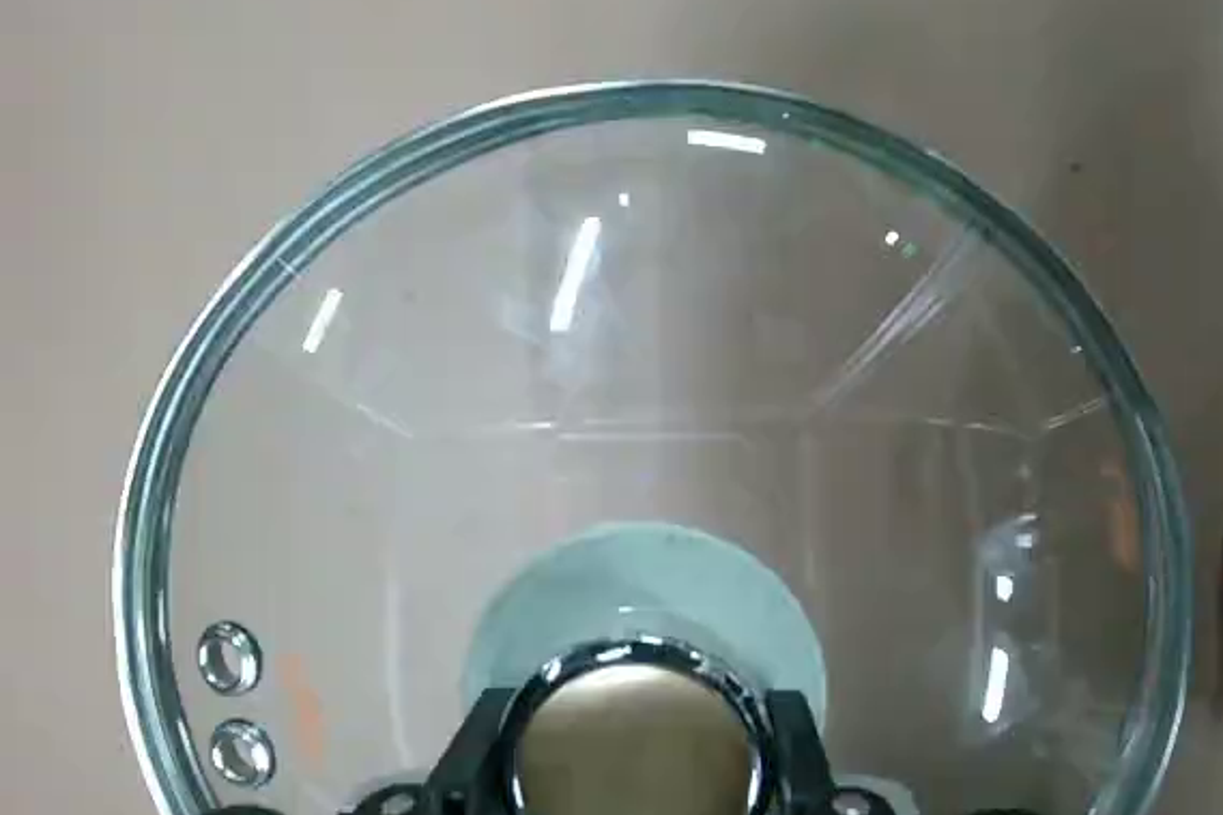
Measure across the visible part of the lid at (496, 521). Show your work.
Real size ≈ 23.3 cm
Edges: (121, 521), (1183, 521)
Size in the image = 1183 - 121 = 1062 px
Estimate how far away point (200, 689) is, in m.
0.20
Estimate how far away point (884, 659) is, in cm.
36.9
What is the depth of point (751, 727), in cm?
13.3
